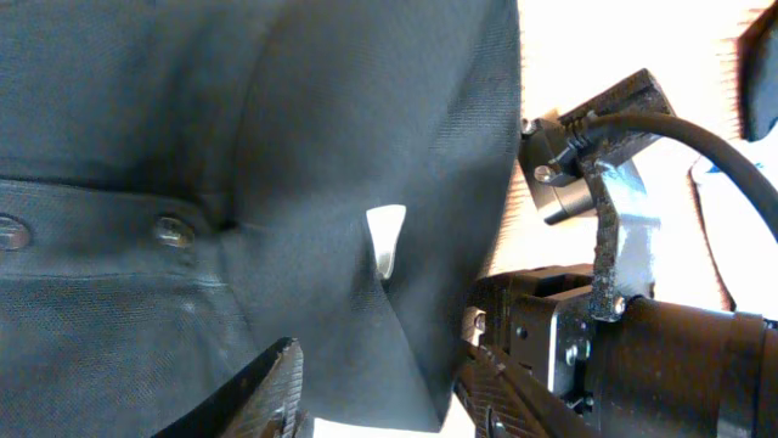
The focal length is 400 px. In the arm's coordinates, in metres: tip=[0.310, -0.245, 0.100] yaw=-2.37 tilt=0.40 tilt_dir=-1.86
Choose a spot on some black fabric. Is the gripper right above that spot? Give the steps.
Black fabric: at (244, 146)
Spot straight below the gripper: (314, 238)
Offset right in the picture ~ -0.027 m
Offset up in the picture ~ 0.043 m
Picture right, in the arm's axes = (cos(yaw), sin(yaw)) = (cos(-2.37), sin(-2.37)) = (-0.717, -0.697)
Picture up, in the arm's axes = (-sin(yaw), cos(yaw)) = (0.697, -0.717)
Move = offset right * picture right + offset up * picture up = -0.027 * (-0.717, -0.697) + 0.043 * (0.697, -0.717) = (0.049, -0.012) m
Goal = tip + move = (0.310, -0.245) + (0.049, -0.012) = (0.359, -0.257) m
Distance to move = sqrt(0.049**2 + (-0.012)**2) = 0.050 m
Lined up (within 0.02 m)? 0.050 >= 0.02, so no
